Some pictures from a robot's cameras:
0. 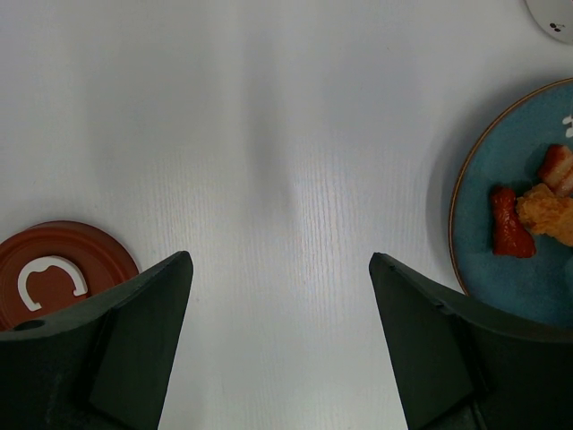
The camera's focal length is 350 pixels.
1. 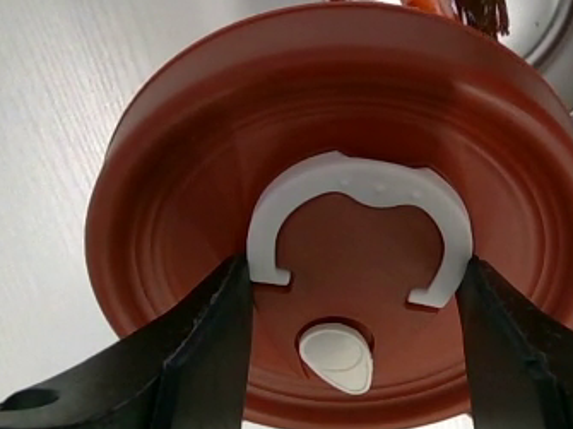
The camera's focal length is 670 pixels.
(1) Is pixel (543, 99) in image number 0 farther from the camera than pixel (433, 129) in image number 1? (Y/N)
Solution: Y.
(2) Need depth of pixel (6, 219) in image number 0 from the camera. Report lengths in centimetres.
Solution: 26.8
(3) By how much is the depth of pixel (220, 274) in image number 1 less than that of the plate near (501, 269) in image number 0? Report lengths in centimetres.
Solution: 15.7
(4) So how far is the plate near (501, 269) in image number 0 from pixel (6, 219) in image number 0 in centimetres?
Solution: 40.5
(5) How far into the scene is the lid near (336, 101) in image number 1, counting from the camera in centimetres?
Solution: 12.0
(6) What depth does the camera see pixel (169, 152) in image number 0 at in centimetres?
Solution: 26.9
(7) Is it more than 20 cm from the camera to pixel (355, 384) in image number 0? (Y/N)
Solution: Y.
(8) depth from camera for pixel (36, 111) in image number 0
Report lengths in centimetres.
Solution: 25.6
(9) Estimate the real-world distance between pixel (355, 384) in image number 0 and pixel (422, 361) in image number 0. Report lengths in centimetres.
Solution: 25.2
